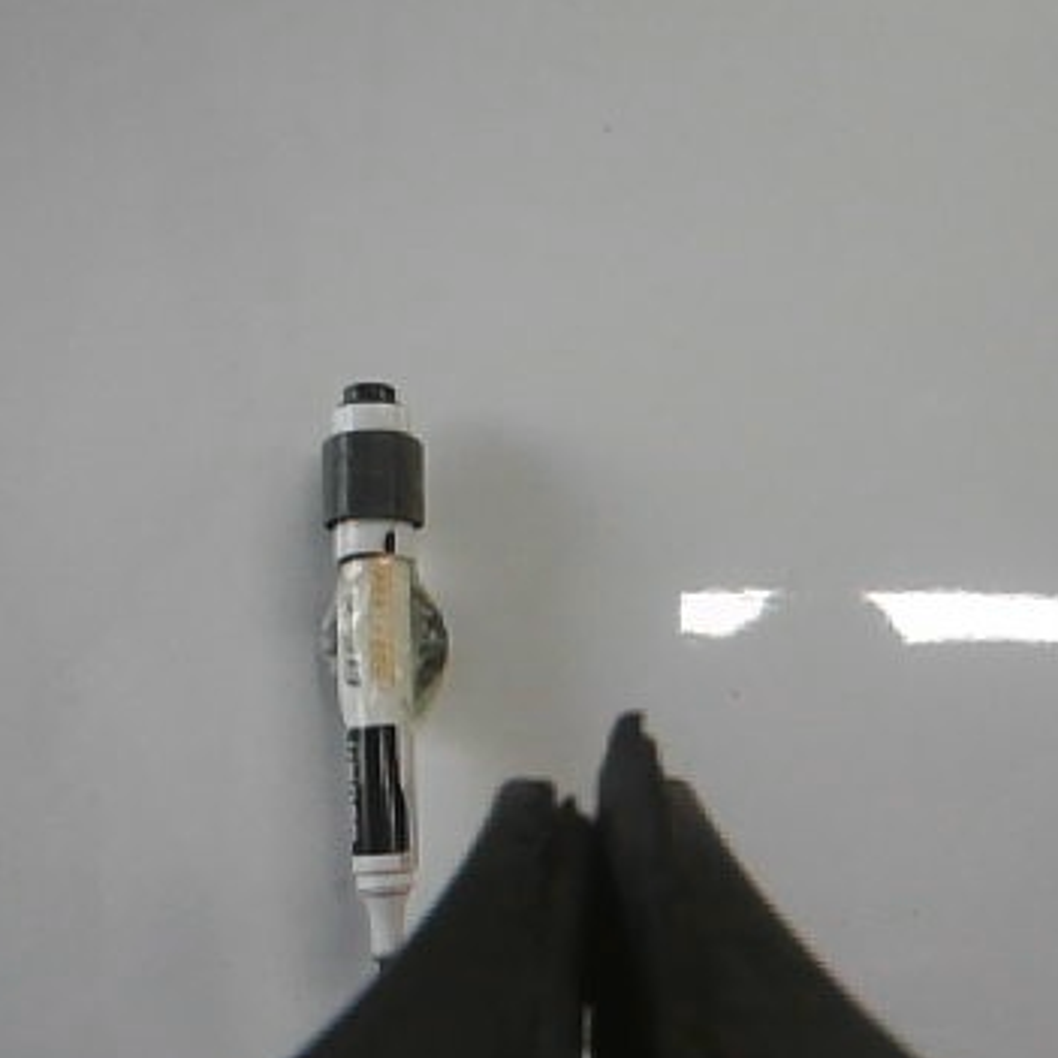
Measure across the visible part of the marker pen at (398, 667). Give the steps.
Real size ≈ 2.8 cm
Edge pixels: (333, 670), (445, 666)
Size in pixels = √((445 − 333)² + (670 − 666)²) = 112 px
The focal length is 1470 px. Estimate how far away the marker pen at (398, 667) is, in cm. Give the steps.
Depth = focal length × real size ÷ size in pixels = 1470 × 2.8 ÷ 112 = 36.8 cm
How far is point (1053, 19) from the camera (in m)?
0.405
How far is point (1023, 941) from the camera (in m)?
0.349
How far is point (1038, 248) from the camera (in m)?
0.390
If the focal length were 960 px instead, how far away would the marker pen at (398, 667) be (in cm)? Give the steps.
Depth = focal length × real size ÷ size in pixels = 960 × 2.8 ÷ 112 = 24.0 cm
